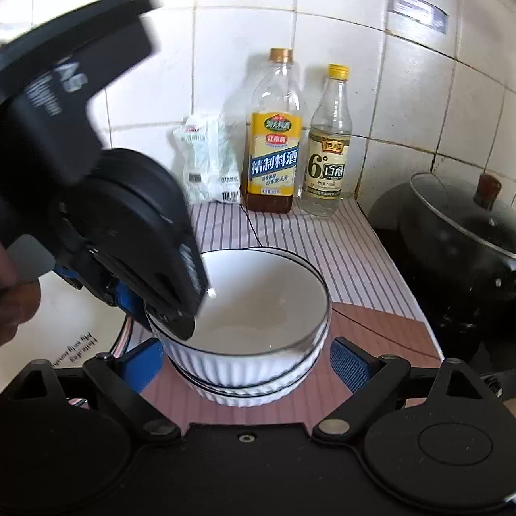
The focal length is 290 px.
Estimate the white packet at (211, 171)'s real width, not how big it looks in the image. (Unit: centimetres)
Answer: 8.4 cm
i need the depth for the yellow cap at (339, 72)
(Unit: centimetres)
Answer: 32.8 cm
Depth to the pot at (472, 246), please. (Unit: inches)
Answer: 10.4 in
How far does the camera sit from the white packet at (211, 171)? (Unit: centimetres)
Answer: 43.8 cm
